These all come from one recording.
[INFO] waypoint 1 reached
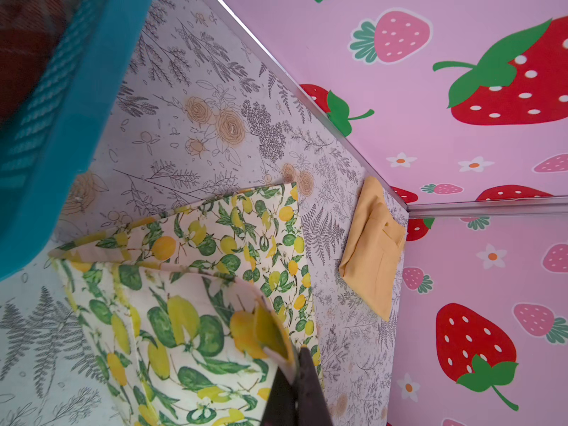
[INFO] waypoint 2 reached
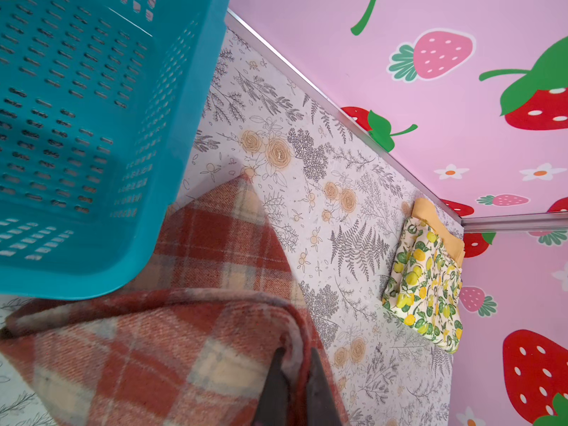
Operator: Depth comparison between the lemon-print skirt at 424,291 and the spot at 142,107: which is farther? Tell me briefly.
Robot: The lemon-print skirt at 424,291 is further away.
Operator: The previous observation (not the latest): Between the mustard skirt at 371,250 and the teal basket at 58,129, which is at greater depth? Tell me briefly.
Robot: Farther: the mustard skirt
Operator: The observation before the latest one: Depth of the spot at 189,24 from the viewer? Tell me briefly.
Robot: Around 27.7 cm.
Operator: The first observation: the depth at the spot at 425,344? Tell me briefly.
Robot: About 61.3 cm.
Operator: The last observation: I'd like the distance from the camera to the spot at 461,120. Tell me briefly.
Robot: It's roughly 38.2 cm from the lens.
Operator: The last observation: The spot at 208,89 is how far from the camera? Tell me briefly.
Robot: Its depth is about 18.4 cm.
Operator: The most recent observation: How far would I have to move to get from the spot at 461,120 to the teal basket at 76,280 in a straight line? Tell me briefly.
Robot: About 50.8 cm, straight-line.
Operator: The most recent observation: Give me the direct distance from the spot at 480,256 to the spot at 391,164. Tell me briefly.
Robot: About 43.3 cm.
